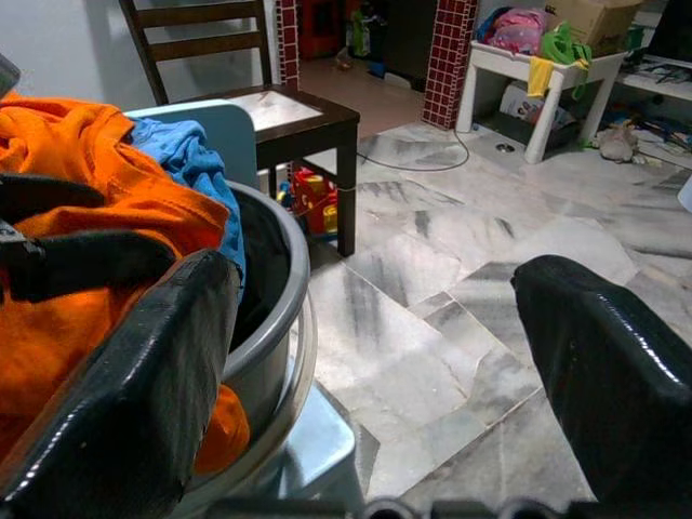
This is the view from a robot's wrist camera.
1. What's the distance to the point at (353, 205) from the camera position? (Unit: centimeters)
about 122.2 cm
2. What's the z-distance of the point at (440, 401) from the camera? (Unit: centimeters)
about 93.5 cm
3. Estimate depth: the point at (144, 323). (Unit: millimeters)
about 66 mm
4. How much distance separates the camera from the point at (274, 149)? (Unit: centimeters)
about 99.5 cm
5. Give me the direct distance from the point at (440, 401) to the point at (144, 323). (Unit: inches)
about 37.3 in
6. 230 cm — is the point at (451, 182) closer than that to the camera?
yes
